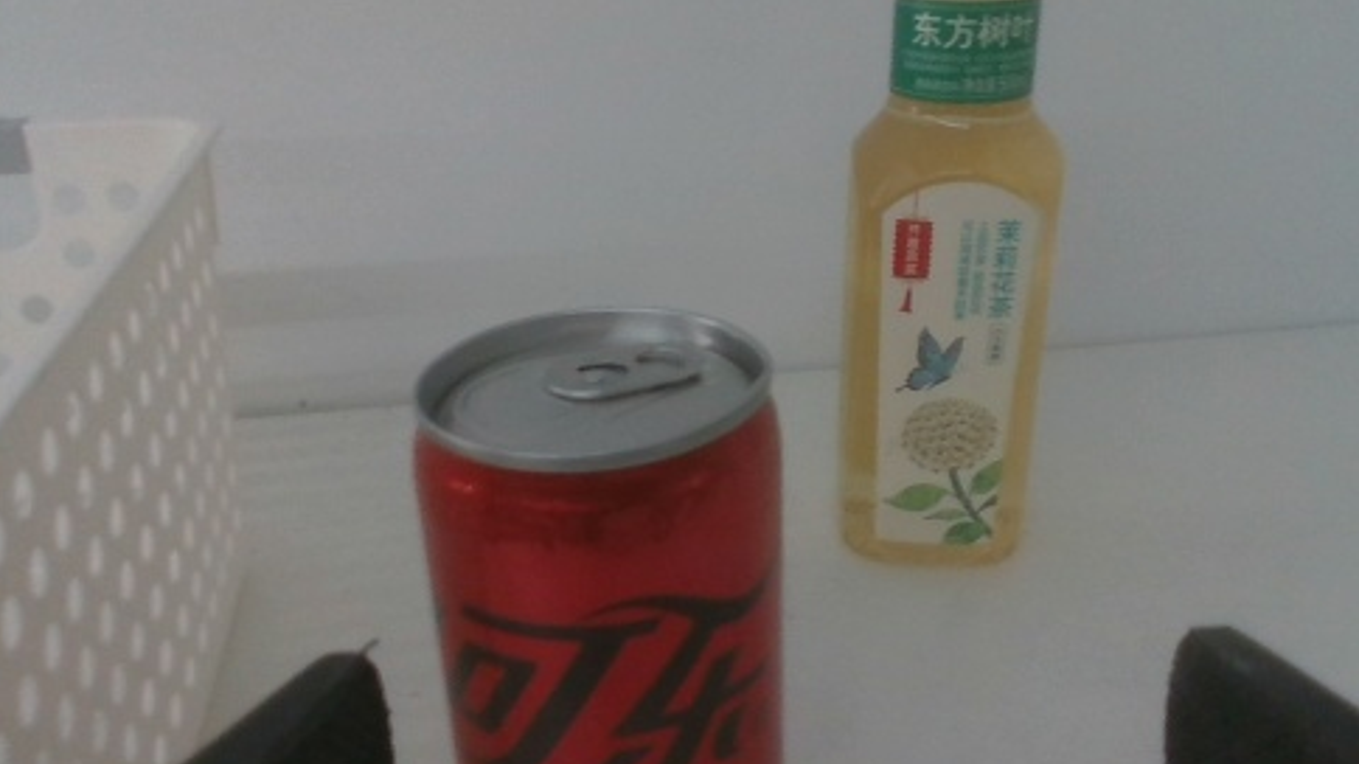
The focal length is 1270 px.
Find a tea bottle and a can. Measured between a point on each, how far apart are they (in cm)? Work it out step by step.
Tea bottle: at (956, 259), depth ≈ 34.8 cm
Can: at (605, 605), depth ≈ 17.4 cm
Gap across the image ≈ 10.4 cm
Depth gap = 34.8 - 17.4 = 17.4 cm
Distance = sqrt(gap across the image^2 + depth gap^2) = sqrt(10.4^2 + 17.4^2) = 20.3 cm
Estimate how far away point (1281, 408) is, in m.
0.517
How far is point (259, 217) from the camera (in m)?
0.491
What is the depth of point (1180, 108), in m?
0.530
